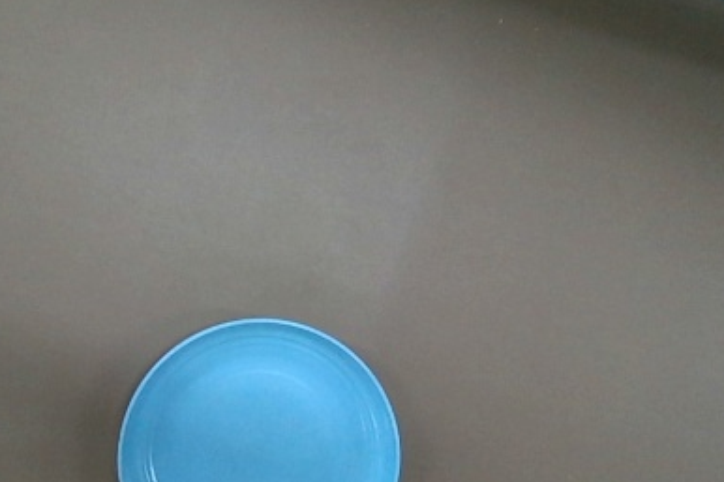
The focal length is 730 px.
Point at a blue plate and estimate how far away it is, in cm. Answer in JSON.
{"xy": [259, 437], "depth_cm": 52.7}
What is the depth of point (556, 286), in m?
0.546
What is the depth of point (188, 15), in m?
0.526
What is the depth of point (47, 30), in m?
0.520
